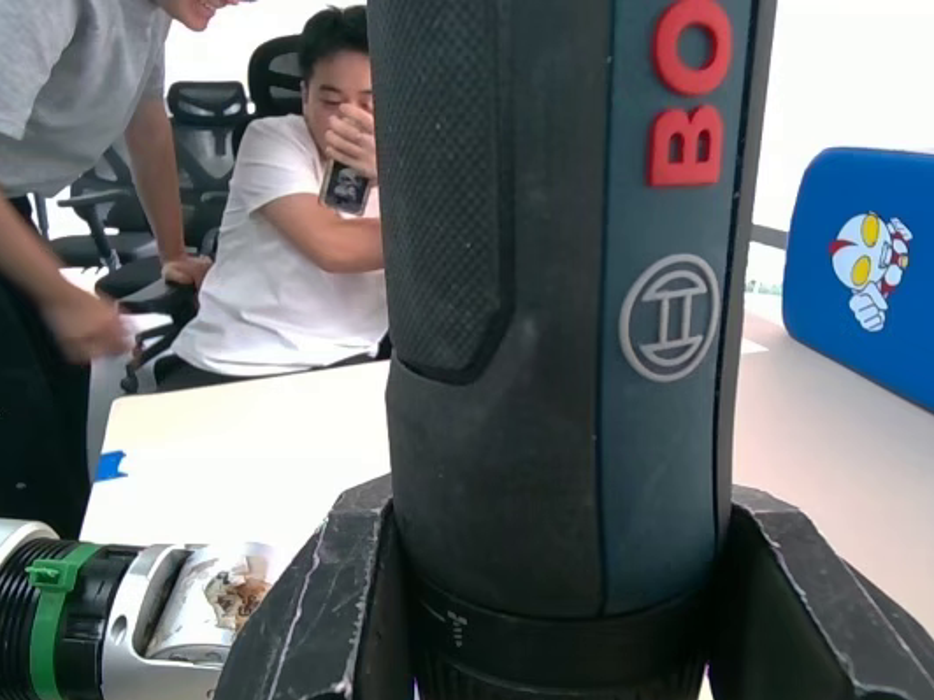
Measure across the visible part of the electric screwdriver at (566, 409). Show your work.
Actual size ≈ 3.4 cm
Opposite edges: (388, 409), (732, 409)
Size in the image = 732 − 388 = 344 px
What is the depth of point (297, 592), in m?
0.064
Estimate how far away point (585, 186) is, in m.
0.055
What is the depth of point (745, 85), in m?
0.057
